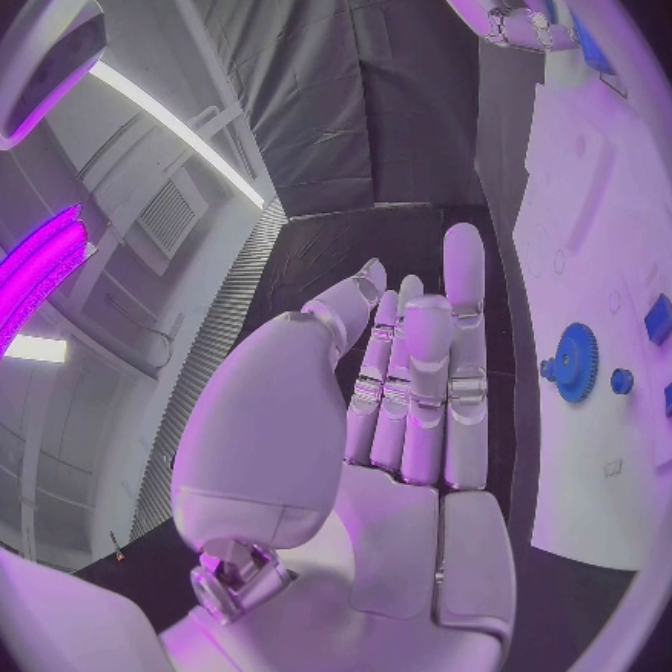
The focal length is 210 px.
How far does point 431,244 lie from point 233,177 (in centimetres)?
153.4

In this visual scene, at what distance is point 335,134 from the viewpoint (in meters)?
0.892

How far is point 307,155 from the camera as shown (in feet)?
3.314

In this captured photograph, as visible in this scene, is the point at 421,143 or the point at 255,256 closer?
the point at 421,143

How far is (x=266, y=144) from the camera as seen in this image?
1007 mm

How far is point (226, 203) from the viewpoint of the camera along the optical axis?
1895 mm

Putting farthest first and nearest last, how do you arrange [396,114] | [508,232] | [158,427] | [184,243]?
[184,243], [158,427], [396,114], [508,232]

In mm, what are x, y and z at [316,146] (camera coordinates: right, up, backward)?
(-98, 830, -962)

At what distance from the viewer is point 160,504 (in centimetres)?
85.7

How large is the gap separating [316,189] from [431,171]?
667mm

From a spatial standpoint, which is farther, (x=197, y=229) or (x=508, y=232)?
(x=197, y=229)

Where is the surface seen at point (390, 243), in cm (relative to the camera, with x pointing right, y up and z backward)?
(28.1, 38.2, -101.3)

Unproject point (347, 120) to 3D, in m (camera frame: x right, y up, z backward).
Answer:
(0.064, 0.857, -0.830)

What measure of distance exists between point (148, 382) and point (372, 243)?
1.828 meters

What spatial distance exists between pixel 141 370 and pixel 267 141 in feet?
5.479

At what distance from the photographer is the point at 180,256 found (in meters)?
1.559

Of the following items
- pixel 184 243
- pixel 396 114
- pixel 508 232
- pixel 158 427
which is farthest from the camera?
pixel 184 243

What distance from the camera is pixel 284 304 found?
3.558 feet

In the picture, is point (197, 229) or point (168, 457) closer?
point (168, 457)

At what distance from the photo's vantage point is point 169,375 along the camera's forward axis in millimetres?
1318

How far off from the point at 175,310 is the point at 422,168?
78.71 inches

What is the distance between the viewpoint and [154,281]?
1384 millimetres

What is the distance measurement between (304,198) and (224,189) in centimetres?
132.3
